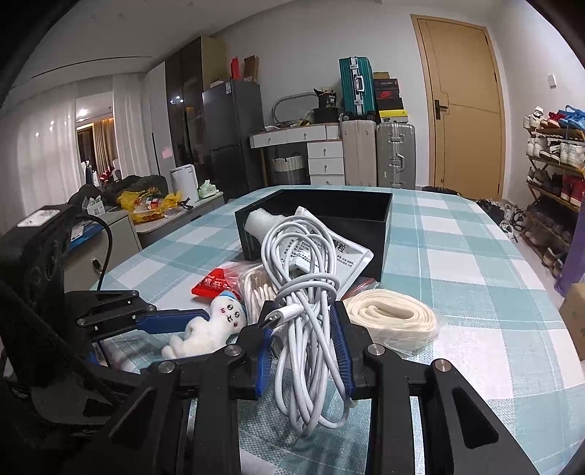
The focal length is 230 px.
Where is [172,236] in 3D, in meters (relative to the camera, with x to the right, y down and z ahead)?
(-0.286, -0.038, 0.429)

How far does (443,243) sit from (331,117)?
6.362 ft

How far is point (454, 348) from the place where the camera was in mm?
141

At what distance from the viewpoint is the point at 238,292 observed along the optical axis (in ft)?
0.67

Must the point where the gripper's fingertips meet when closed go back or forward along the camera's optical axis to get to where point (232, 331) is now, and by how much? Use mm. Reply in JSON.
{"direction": "forward", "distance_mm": 40}

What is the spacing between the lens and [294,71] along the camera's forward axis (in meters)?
1.90

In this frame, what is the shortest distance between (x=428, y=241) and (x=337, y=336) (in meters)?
0.29

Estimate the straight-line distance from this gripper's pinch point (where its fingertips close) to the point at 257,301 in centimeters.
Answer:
6.8

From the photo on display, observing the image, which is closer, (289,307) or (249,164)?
(289,307)

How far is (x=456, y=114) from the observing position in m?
1.55

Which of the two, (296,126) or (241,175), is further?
(241,175)

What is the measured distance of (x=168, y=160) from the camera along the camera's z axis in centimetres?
272.2

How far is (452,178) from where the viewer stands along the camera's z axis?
75.65 inches

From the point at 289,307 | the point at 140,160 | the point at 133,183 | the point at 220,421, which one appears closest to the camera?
the point at 220,421

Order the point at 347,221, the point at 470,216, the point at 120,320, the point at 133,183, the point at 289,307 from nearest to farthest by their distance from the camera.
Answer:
the point at 289,307
the point at 120,320
the point at 347,221
the point at 470,216
the point at 133,183

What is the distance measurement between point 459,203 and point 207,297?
59.5 cm

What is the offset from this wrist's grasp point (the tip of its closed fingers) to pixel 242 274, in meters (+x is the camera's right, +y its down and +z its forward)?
(-0.061, -0.016, 0.085)

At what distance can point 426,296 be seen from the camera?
0.669 ft

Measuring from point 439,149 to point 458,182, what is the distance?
40.4cm

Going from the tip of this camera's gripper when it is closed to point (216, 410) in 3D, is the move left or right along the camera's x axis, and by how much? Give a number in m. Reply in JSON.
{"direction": "left", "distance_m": 0.026}

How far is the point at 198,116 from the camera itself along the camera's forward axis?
7.294ft

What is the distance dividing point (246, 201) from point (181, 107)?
286.0 centimetres

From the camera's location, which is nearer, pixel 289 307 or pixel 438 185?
pixel 289 307

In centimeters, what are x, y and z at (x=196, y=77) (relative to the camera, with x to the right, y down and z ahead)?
(-135.5, -223.7, 193.3)

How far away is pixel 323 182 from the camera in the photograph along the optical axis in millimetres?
2076

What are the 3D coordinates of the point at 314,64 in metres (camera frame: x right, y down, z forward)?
(0.125, -2.054, 1.788)

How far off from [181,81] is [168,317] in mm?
3393
